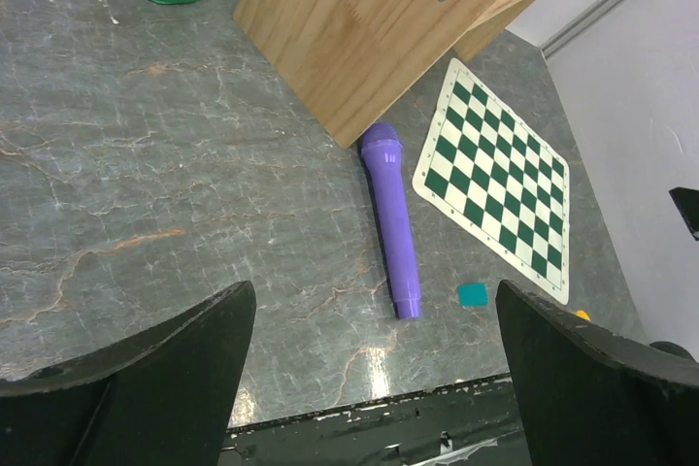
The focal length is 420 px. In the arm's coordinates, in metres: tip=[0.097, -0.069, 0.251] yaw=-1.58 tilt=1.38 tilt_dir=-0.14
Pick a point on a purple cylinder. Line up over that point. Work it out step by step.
Purple cylinder: at (381, 150)
Going straight down, the gripper lands at: (202, 372)
Error right in the picture ≈ 0.146 m
Error up in the picture ≈ 0.254 m
Picture right, in the arm's axes = (cos(yaw), sin(yaw)) = (cos(-1.58), sin(-1.58)) = (-0.009, -1.000)
Picture up, in the arm's axes = (-sin(yaw), cos(yaw)) = (1.000, -0.009)
Move = error right * picture right + error up * picture up = 0.146 * (-0.009, -1.000) + 0.254 * (1.000, -0.009) = (0.253, -0.148) m
Goal = tip + move = (0.097, -0.069) + (0.253, -0.148) = (0.350, -0.217) m
Distance to move = sqrt(0.253^2 + (-0.148)^2) = 0.293 m
Lined up before the move (within 0.02 m)? 0.293 >= 0.02, so no
